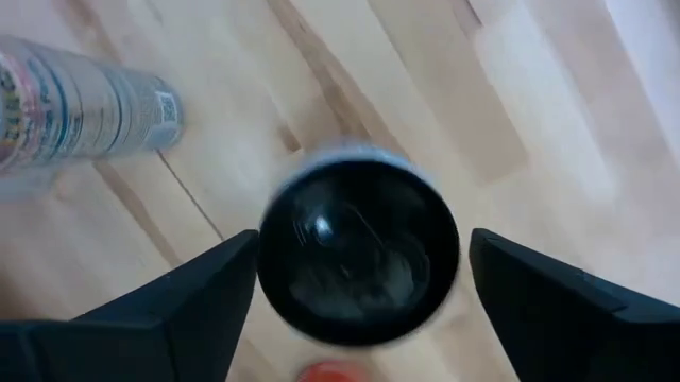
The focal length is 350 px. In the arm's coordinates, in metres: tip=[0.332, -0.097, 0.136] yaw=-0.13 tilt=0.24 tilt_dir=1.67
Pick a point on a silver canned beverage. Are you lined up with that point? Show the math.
Silver canned beverage: at (90, 109)
Spot straight below the gripper: (368, 249)
Gap right in the picture ≈ -0.114 m
Gap up in the picture ≈ 0.048 m
Picture right, in the arm's axes = (cos(yaw), sin(yaw)) = (cos(-0.13), sin(-0.13)) = (0.992, -0.130)
Picture up, in the arm's axes = (-sin(yaw), cos(yaw)) = (0.130, 0.992)
Move = gap right × picture right + gap up × picture up = -0.114 × (0.992, -0.130) + 0.048 × (0.130, 0.992) = (-0.107, 0.062) m
Goal = tip + move = (0.332, -0.097) + (-0.107, 0.062) = (0.225, -0.035) m
Distance to move = √((-0.107)² + 0.062²) = 0.124 m
Lined up (within 0.02 m)? 0.124 ≥ 0.02, so no
